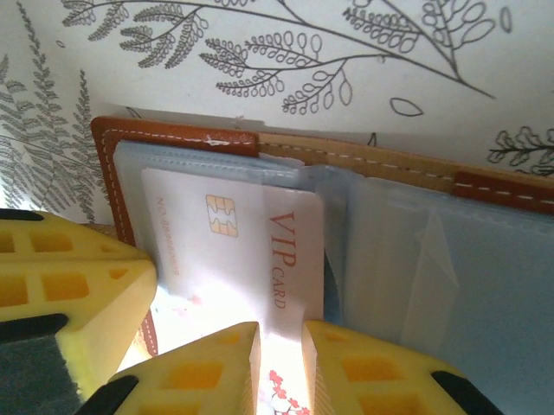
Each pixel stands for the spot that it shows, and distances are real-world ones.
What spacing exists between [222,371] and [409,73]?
0.226ft

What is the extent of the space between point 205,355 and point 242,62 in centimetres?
6.6

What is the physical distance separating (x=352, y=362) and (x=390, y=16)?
0.07 metres

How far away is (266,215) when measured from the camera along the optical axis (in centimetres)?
8.0

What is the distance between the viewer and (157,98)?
0.09m

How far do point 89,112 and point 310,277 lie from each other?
87mm

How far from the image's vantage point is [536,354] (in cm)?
6.5

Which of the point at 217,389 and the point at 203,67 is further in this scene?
the point at 203,67

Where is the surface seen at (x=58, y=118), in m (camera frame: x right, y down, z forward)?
(-0.077, -0.031, 0.116)

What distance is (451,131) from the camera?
0.212 ft

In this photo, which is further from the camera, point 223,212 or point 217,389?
point 223,212

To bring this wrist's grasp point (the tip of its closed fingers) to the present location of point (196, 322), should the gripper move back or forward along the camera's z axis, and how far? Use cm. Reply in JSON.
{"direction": "forward", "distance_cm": 2.0}

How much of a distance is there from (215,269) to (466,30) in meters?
0.08

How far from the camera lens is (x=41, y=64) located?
0.356ft

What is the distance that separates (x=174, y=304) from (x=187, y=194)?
4.6 cm

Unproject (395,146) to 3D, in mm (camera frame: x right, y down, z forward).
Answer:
(24, -13, 71)

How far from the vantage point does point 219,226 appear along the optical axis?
8.9 cm

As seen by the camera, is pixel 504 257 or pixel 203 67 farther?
pixel 203 67

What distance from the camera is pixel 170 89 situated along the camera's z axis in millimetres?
90

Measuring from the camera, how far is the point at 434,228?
6.4 cm

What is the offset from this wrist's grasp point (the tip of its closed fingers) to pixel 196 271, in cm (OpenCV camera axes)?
(-2.6, -1.7, 0.8)

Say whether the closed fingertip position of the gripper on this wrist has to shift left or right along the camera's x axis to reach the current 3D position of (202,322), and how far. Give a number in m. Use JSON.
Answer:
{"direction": "left", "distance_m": 0.026}

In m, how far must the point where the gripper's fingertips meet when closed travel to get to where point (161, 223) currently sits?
0.05

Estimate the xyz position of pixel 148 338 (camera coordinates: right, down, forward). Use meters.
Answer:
(-0.057, 0.057, 0.145)

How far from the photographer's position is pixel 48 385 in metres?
0.08
